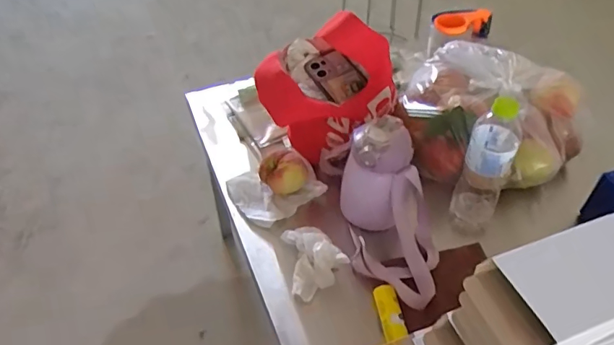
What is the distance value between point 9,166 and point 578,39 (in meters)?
2.265

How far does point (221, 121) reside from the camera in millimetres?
1018

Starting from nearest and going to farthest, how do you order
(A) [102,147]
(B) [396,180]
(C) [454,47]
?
(B) [396,180], (C) [454,47], (A) [102,147]

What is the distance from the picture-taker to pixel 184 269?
1.472 m

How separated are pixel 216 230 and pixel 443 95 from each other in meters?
0.847

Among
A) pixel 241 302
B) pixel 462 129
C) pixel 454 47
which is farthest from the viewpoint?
pixel 241 302

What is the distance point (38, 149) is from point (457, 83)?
159.7 cm

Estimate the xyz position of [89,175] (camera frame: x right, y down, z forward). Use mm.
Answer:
(-799, 12, 1741)

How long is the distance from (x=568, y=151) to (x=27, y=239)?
1520mm

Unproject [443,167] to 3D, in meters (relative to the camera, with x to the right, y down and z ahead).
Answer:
(0.238, -0.010, 0.848)

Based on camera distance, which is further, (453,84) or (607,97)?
(607,97)

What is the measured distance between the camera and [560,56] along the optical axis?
1982 mm

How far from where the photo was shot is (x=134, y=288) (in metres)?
1.500

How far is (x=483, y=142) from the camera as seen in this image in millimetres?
720

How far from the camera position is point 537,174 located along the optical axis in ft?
2.606

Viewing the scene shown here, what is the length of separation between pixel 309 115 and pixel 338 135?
0.074 metres

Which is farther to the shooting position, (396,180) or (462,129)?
(462,129)

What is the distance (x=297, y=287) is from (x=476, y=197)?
1.064 feet

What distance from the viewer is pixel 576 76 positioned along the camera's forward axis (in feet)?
6.558

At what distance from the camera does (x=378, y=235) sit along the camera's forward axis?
808mm

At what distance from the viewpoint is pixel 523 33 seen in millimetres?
1977

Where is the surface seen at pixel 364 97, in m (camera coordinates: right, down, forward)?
(0.095, -0.126, 0.798)

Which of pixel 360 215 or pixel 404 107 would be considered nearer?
pixel 360 215
